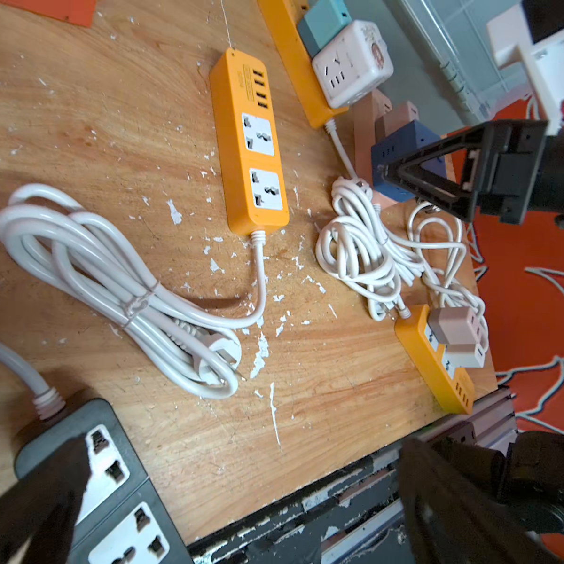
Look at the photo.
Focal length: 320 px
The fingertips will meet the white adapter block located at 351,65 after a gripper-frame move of 114 mm to the right, 119 mm up and 310 mm forward.
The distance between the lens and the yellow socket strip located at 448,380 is 401 mm.
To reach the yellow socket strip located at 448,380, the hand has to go right.
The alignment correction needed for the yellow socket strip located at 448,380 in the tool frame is 266 mm to the right and 208 mm down.
